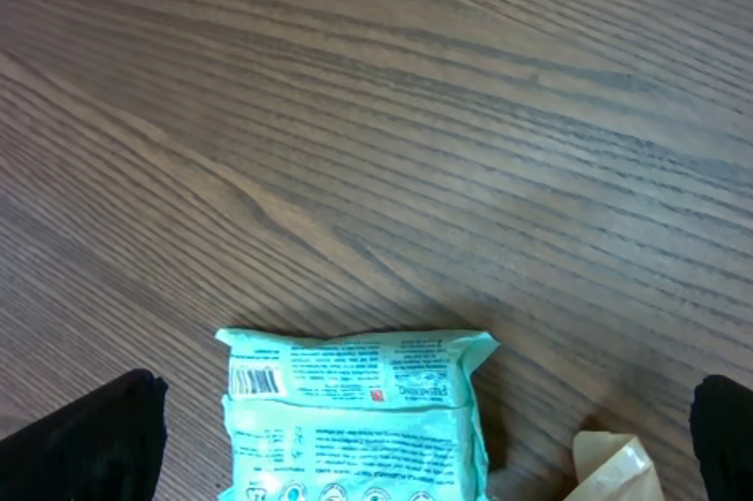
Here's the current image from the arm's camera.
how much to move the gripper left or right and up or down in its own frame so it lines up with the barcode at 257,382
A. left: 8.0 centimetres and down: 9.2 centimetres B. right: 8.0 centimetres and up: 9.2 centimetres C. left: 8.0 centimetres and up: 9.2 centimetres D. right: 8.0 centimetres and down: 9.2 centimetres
A. left: 8.0 centimetres and down: 9.2 centimetres
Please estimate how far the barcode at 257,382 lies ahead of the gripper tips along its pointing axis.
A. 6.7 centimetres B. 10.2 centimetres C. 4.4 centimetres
B. 10.2 centimetres
